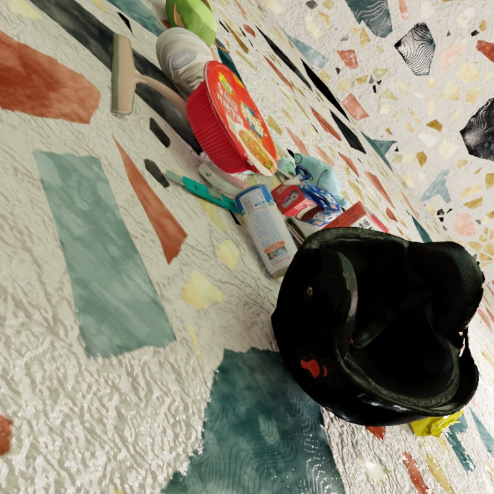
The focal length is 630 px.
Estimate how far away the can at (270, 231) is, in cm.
92.6
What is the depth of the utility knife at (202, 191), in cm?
89.1
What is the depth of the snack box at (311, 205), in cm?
123.9
